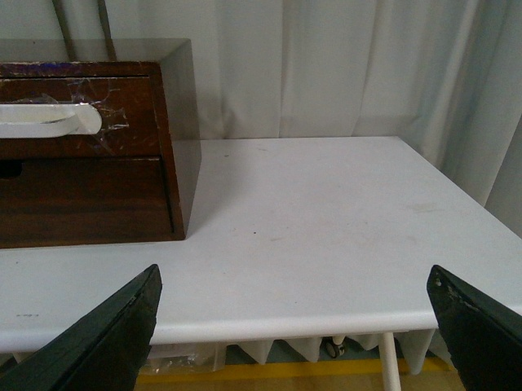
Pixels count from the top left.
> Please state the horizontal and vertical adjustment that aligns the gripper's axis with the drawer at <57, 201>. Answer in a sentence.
The in-plane displacement from the gripper axis to the drawer at <57, 201> amounts to 0.236 m to the left and 0.112 m down.
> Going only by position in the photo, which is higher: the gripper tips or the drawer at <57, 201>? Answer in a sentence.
The drawer at <57, 201> is higher in the photo.
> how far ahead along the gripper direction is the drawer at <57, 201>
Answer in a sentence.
Measured along the approach axis, the fingertips are short of the drawer at <57, 201> by 0.233 m.
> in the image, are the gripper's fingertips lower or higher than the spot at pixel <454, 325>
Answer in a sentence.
The gripper's fingertips are higher in the image.
